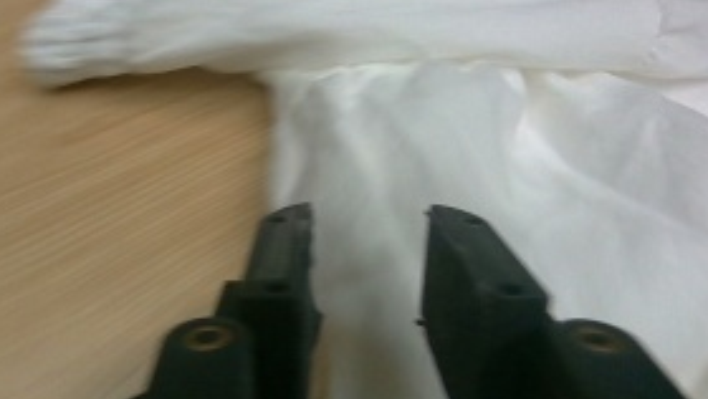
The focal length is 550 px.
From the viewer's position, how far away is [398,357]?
141 mm

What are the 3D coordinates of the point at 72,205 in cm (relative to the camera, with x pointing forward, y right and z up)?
(18.1, -9.6, -0.2)

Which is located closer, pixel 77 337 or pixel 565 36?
pixel 77 337

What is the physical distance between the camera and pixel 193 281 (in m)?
0.169

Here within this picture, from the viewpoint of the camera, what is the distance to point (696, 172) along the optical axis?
0.620 feet

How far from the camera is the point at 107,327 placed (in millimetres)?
158

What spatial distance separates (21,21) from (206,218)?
0.440 ft

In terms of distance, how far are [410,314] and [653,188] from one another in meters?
0.096

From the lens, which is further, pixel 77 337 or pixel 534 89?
pixel 534 89

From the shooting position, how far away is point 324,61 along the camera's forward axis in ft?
0.702

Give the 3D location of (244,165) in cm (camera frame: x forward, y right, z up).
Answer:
(19.5, -4.0, 1.2)

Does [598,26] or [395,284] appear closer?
[395,284]

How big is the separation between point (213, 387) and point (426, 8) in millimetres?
197

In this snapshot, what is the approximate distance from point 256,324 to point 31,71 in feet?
0.627

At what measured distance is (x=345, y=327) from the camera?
0.152 m

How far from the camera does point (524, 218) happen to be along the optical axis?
176mm

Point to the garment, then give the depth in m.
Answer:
[565,122], 0.205 m

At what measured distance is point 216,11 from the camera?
219 mm
